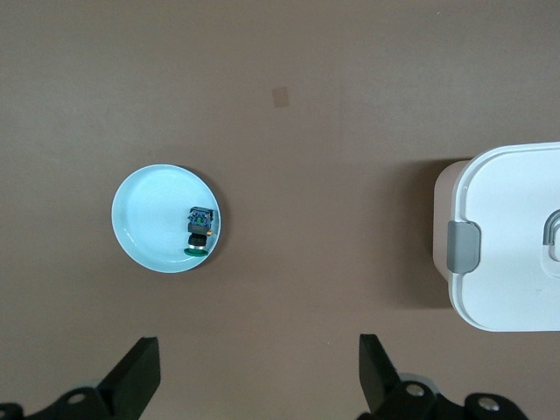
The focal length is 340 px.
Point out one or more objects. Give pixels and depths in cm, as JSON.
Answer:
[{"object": "component", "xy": [199, 233], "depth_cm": 55.1}, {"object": "box", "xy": [507, 236], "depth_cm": 40.7}]

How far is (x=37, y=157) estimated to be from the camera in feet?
1.874

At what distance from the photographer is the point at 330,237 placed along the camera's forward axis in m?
0.574

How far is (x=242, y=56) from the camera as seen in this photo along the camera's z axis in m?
0.526

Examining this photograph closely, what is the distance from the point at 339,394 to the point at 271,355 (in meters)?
0.149

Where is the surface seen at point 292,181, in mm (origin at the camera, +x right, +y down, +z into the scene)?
(16, -53, 559)

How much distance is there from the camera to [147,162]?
22.21 inches

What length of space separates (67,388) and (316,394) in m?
0.481

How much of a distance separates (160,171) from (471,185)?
457mm

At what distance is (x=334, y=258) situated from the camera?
0.580 meters

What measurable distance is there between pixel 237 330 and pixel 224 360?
67 millimetres

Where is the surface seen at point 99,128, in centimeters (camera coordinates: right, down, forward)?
(-30.3, -14.2, 55.7)

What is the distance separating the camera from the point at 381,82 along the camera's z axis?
524mm

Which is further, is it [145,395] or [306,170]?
[306,170]

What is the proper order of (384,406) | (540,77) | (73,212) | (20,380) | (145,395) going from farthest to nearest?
(20,380)
(73,212)
(540,77)
(145,395)
(384,406)

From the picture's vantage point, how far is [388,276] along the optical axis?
58.2cm

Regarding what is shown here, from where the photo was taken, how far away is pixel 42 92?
550 millimetres
